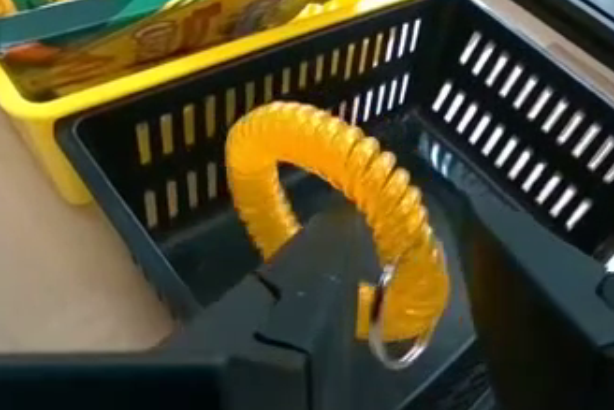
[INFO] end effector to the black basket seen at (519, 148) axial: 11 centimeters
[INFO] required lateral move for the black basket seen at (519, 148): Right
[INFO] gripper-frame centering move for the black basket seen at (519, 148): 5 centimeters right, 3 centimeters down
